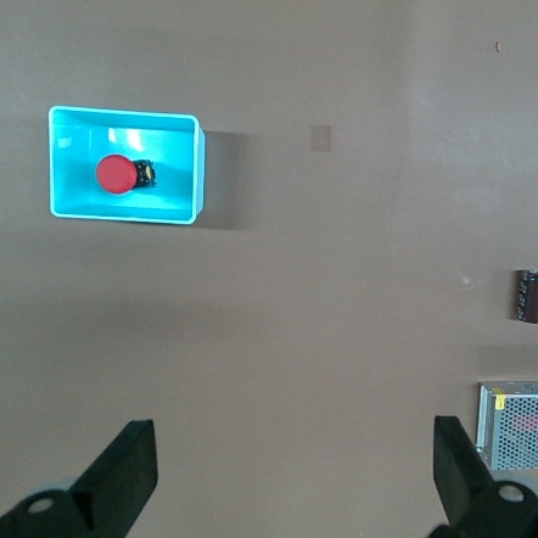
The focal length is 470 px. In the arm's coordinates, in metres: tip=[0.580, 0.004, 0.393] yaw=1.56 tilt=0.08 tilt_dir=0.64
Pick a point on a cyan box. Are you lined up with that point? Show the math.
Cyan box: pixel (184, 160)
Going straight down, the gripper lands at: (302, 253)
Offset right in the image ~ -0.131 m
Offset up in the image ~ 0.112 m
Image right, in the arm's axes = (cos(yaw), sin(yaw)) = (cos(1.56), sin(1.56)) = (0.011, 1.000)
Image up, in the arm's axes = (-sin(yaw), cos(yaw)) = (-1.000, 0.011)
Move = offset right * image right + offset up * image up = -0.131 * (0.011, 1.000) + 0.112 * (-1.000, 0.011) = (-0.113, -0.130) m
Target = tip + move = (0.580, 0.004) + (-0.113, -0.130) = (0.467, -0.126) m
Distance to move = sqrt((-0.113)**2 + (-0.130)**2) = 0.172 m
Lined up (within 0.02 m)? 0.172 >= 0.02, so no
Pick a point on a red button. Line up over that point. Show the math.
Red button: pixel (112, 174)
Going straight down, the gripper lands at: (302, 253)
Offset right in the image ~ -0.181 m
Offset up in the image ~ 0.096 m
Image right, in the arm's axes = (cos(yaw), sin(yaw)) = (cos(1.56), sin(1.56)) = (0.011, 1.000)
Image up, in the arm's axes = (-sin(yaw), cos(yaw)) = (-1.000, 0.011)
Move = offset right * image right + offset up * image up = -0.181 * (0.011, 1.000) + 0.096 * (-1.000, 0.011) = (-0.098, -0.180) m
Target = tip + move = (0.580, 0.004) + (-0.098, -0.180) = (0.482, -0.176) m
Distance to move = sqrt((-0.098)**2 + (-0.180)**2) = 0.205 m
Lined up to begin with (within 0.02 m)? 0.205 >= 0.02, so no
